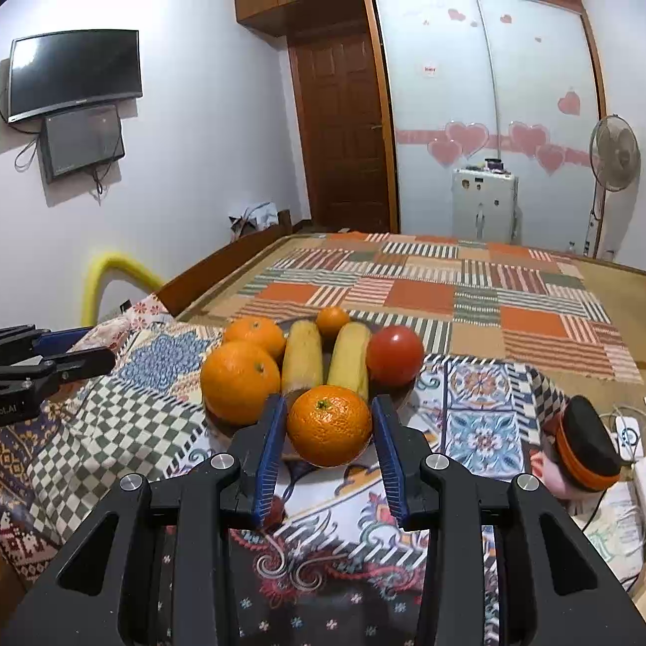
Assuming the axes x right, y down, z forward, what is the location of the corn cobs in cm relative to the camera? Answer: (-1.9, 2.4, 26.0)
